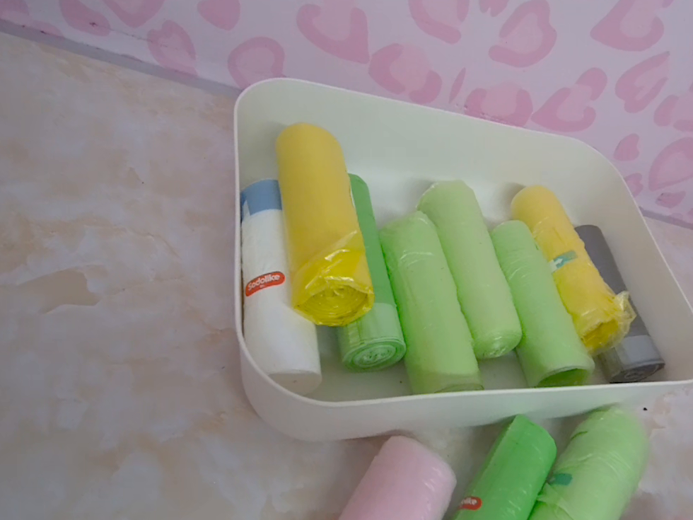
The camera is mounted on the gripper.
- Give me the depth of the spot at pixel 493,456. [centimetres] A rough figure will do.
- 29 cm
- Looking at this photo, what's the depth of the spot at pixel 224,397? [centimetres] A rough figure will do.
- 31 cm
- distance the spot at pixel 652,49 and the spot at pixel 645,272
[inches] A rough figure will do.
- 9 in
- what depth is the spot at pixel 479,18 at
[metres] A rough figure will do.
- 0.45 m
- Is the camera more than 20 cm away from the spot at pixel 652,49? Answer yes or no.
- yes
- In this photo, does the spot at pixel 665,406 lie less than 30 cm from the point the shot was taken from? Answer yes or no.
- no
